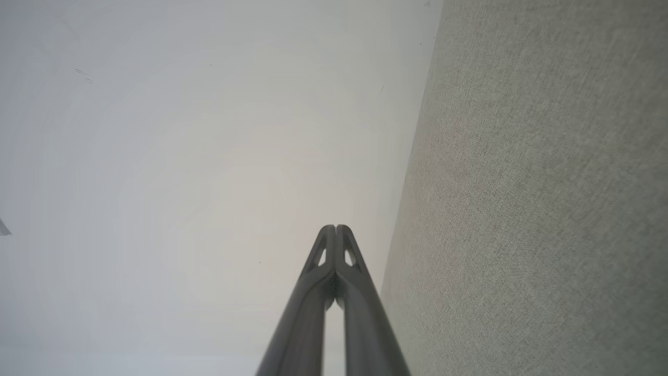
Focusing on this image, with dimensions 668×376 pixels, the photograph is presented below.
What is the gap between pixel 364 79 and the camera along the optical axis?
1.711ft

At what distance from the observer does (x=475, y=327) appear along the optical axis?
0.199 meters

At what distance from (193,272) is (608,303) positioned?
775 millimetres

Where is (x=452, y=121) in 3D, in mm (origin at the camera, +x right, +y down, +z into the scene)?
(113, -61, 244)

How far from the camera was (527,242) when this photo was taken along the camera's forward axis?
0.151 m

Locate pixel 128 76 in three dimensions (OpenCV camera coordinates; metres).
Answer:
(-0.376, -0.200, 0.455)

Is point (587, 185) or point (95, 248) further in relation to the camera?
point (95, 248)

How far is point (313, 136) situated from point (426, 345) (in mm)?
419

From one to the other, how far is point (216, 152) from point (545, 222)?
55.4cm

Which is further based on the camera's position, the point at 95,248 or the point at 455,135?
the point at 95,248

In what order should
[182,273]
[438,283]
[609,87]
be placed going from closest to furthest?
1. [609,87]
2. [438,283]
3. [182,273]

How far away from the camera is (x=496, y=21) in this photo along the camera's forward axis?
0.181 m

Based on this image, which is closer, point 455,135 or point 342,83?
point 455,135

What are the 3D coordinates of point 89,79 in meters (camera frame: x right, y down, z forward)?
(-0.447, -0.195, 0.448)

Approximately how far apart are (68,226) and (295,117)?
0.596 m

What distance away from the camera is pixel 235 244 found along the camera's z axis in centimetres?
64.8

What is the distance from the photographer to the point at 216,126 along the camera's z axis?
521mm

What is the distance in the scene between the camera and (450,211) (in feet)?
0.785

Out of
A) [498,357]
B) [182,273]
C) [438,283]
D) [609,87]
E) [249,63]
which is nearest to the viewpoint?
[609,87]

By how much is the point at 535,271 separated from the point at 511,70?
0.127 metres

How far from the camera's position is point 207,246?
0.643 m

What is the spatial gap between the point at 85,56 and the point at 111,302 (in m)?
0.641

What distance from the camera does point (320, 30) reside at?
47.7 centimetres
